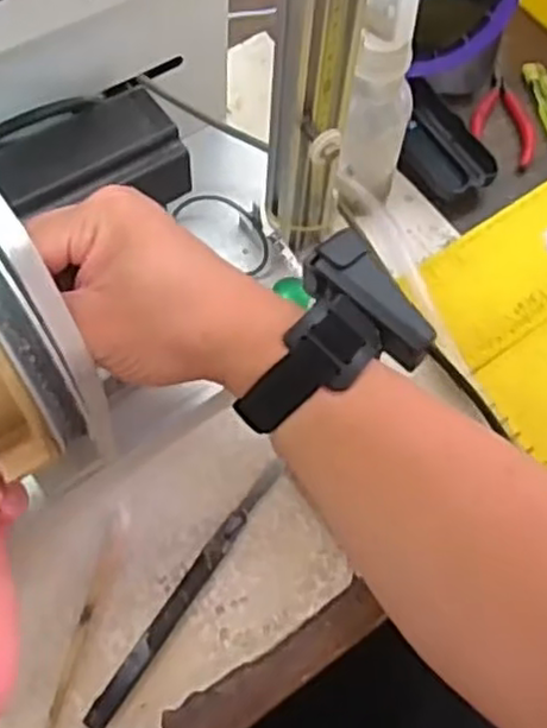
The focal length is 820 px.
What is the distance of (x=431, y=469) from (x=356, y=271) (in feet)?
0.341

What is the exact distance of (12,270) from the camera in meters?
0.314

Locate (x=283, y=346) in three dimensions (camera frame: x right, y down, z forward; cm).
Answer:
(0.5, -0.9, 36.0)

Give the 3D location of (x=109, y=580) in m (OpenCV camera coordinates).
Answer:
(-0.088, 0.116, 0.469)

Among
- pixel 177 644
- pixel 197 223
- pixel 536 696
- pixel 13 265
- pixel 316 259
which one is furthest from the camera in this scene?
pixel 197 223

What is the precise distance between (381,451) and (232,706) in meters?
0.174

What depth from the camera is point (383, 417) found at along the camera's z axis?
0.365 metres

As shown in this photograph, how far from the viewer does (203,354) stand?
0.361 m

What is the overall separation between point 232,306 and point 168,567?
7.17 inches

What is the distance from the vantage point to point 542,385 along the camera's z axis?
0.521 meters

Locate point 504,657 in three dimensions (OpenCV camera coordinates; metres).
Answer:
(0.097, 0.122, 0.354)

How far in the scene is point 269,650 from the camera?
45.5 centimetres

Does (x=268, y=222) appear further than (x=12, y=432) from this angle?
Yes

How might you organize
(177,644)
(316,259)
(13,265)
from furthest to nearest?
(177,644)
(316,259)
(13,265)

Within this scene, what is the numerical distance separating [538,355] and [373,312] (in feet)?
0.602

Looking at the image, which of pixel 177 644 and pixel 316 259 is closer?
pixel 316 259

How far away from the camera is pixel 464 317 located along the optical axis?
1.767 ft

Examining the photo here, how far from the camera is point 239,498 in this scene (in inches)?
19.60

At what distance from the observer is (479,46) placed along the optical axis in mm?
572

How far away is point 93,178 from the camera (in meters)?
0.436

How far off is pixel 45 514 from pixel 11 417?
0.477ft

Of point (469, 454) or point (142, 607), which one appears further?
point (142, 607)

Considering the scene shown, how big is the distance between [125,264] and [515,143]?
1.286 feet
